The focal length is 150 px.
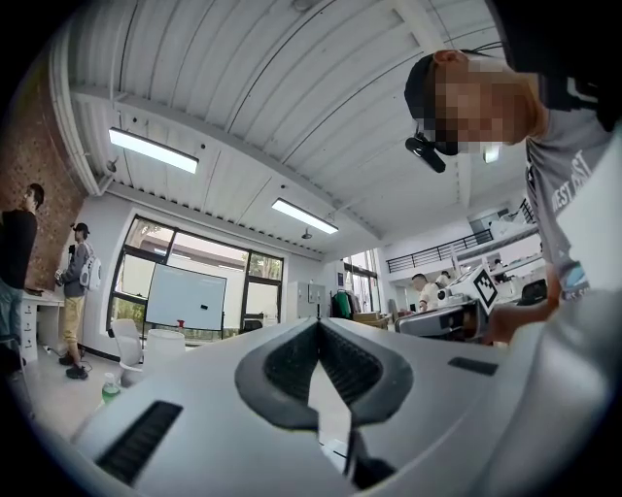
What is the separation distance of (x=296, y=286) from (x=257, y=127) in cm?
291.0

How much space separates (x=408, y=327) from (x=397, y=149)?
197.4 centimetres

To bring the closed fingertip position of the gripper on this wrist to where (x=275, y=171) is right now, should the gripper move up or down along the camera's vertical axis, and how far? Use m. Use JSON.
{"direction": "up", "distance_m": 0.925}

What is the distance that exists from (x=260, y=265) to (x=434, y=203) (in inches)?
155.33

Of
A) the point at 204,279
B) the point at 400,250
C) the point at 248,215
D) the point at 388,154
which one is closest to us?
the point at 388,154

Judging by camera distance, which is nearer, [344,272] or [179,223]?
[179,223]

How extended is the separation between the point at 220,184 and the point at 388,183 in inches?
97.47

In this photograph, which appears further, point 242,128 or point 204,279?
point 204,279

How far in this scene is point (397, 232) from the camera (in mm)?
2998

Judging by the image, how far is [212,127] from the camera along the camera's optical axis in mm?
1057

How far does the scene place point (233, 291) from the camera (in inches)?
111.92

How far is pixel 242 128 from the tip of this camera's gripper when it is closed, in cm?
182.1

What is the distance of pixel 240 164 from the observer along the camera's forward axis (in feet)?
5.230

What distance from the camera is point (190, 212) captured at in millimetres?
2255

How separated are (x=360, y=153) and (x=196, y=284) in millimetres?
2964

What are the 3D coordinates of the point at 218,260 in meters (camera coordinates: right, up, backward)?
(-2.047, -0.283, -2.828)

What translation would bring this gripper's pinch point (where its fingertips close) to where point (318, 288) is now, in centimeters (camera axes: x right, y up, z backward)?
(11.0, -97.0, -343.3)

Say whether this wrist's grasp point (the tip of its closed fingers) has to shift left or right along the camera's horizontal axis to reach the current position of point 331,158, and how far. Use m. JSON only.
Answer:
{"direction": "right", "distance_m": 0.212}

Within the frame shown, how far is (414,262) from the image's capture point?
4031mm

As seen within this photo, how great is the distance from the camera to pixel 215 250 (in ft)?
9.288

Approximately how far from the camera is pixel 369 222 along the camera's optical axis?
290.8 centimetres

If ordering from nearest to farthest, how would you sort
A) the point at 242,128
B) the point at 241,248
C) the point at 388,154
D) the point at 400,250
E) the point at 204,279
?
the point at 242,128 → the point at 388,154 → the point at 204,279 → the point at 241,248 → the point at 400,250

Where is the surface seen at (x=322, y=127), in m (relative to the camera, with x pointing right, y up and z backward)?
(0.087, 1.216, -1.240)

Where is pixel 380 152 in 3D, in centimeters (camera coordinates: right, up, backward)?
(79.3, 112.5, -147.5)

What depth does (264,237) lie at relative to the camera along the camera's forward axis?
3282 mm

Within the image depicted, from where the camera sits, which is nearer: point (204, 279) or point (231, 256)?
point (204, 279)

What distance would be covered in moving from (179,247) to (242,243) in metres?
1.322
